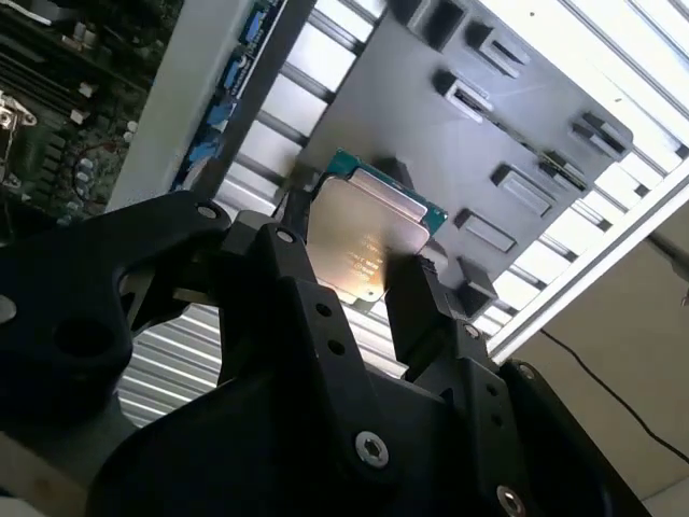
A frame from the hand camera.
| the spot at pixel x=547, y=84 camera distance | 31.2 centimetres |
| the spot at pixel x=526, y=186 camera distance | 34.6 centimetres |
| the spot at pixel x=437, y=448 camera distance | 7.7 centimetres |
